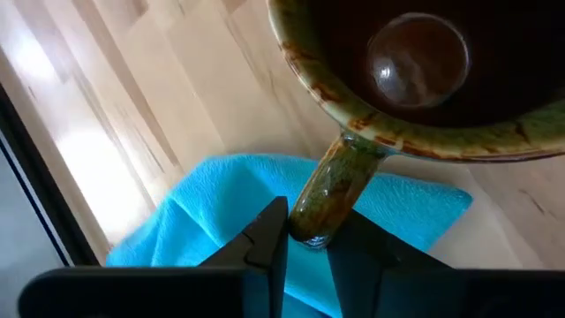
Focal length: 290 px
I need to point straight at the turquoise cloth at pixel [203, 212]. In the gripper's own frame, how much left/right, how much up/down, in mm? left: 61; down: 36
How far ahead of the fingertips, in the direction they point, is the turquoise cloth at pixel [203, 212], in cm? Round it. 6
